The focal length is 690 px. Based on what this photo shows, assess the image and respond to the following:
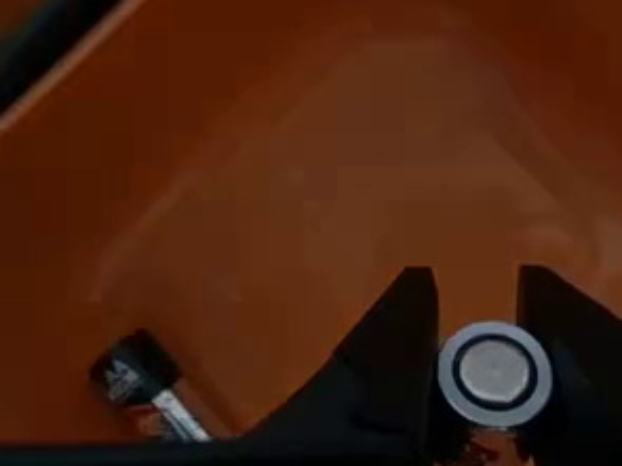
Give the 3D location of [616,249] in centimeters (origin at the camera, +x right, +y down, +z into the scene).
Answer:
(6.7, 0.4, 14.3)

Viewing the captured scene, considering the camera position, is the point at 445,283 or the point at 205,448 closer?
the point at 205,448

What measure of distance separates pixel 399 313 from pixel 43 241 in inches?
3.67

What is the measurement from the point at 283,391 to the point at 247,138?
0.06 meters

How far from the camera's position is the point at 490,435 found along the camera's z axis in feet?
0.25

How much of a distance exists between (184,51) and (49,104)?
27 millimetres

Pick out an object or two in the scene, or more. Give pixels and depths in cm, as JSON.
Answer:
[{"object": "orange bin", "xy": [361, 112], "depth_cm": 15.5}, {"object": "battery", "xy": [492, 376], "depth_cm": 7.7}]

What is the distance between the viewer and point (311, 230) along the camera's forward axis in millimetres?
157

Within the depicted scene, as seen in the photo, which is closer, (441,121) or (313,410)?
(313,410)

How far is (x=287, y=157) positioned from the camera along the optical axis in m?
0.16

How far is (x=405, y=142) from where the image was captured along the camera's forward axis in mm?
153

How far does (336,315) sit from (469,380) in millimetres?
80

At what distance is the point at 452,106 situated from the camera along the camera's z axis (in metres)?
0.15

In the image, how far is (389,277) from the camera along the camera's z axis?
0.15 metres

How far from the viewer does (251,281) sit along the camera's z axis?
159 millimetres

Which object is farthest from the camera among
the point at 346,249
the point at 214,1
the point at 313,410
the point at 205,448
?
the point at 346,249

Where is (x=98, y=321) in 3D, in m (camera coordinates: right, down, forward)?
(-0.048, 0.020, 0.166)

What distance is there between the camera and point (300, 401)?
0.07 meters
